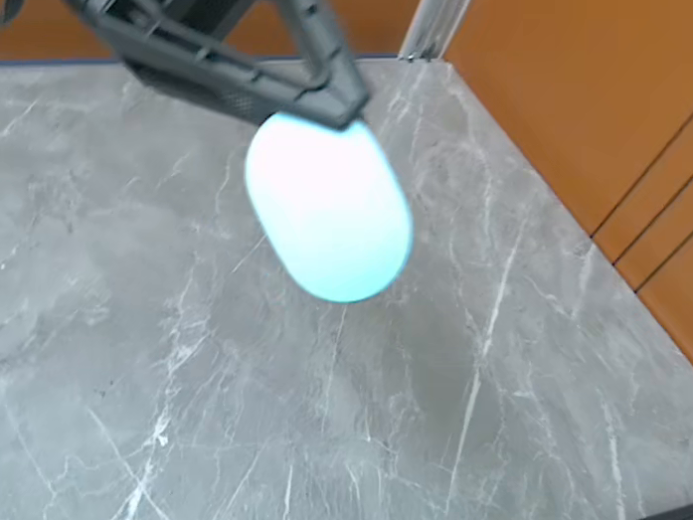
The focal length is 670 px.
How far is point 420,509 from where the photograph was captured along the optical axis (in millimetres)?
487

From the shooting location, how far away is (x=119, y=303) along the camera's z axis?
1.649 ft

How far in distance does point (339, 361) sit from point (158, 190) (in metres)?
0.218

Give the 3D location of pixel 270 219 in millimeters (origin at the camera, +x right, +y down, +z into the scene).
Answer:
(-24, -11, 195)

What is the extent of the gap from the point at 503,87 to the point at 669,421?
1.375 feet

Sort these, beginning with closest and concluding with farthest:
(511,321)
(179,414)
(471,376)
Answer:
(179,414) → (471,376) → (511,321)

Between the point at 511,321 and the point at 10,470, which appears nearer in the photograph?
the point at 10,470

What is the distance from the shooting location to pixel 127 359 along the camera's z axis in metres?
0.475

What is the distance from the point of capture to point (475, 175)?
77.0 centimetres

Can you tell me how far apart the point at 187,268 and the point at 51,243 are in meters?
0.112

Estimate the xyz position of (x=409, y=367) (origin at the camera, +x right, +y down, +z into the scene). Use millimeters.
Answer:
(46, 82, 566)

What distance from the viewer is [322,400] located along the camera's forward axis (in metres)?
0.514

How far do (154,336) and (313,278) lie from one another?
0.336 metres

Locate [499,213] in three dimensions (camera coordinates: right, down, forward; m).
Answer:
(0.153, -0.047, 0.738)

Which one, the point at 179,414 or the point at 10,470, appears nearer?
the point at 10,470

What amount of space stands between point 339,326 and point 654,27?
0.429 metres

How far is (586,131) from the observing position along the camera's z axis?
78.5 cm

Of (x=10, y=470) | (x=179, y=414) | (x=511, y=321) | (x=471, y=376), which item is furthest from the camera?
(x=511, y=321)

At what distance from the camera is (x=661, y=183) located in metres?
0.723

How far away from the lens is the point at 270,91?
190mm

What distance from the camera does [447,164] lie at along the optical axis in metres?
0.763

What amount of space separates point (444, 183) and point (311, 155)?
0.560m
